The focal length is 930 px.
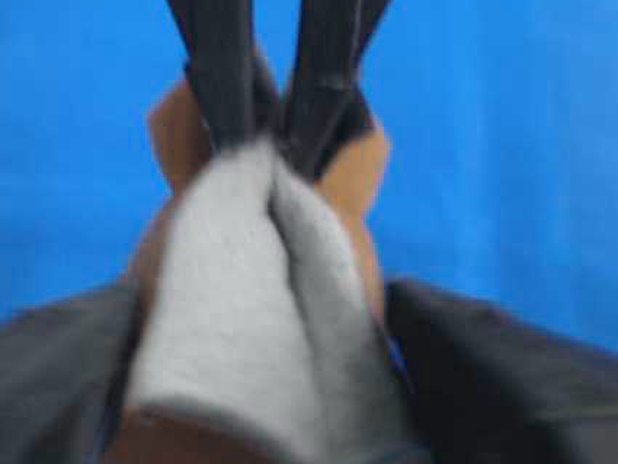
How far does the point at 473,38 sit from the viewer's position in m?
0.352

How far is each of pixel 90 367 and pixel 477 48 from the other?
0.835 feet

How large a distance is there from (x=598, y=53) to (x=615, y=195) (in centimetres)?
5.9

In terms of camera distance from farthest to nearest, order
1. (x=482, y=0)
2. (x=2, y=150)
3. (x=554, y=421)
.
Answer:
1. (x=482, y=0)
2. (x=2, y=150)
3. (x=554, y=421)

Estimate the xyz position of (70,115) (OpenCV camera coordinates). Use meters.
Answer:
(-0.084, -0.041, 0.323)

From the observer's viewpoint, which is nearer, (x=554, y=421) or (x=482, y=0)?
(x=554, y=421)

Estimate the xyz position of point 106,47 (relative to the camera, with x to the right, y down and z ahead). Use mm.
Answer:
(-74, -67, 336)

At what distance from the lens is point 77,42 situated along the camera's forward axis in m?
0.335

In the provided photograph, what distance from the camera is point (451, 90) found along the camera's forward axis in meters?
0.342

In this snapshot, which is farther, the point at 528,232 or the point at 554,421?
the point at 528,232

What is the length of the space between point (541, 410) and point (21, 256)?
236 mm

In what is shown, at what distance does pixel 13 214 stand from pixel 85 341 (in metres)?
0.193

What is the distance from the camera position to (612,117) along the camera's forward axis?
344mm

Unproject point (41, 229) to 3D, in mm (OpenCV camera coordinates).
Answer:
(-90, -1, 305)

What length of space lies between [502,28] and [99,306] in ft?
0.840

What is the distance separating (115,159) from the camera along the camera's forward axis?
31.8 cm

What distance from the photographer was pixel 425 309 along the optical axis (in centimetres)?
14.0

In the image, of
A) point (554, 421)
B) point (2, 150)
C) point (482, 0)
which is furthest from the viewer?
point (482, 0)

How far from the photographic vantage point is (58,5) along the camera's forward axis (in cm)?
34.1

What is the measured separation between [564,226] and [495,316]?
0.200 m

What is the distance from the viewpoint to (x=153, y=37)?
33.9 cm

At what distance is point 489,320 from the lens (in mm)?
130

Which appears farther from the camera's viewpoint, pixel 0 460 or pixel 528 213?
pixel 528 213
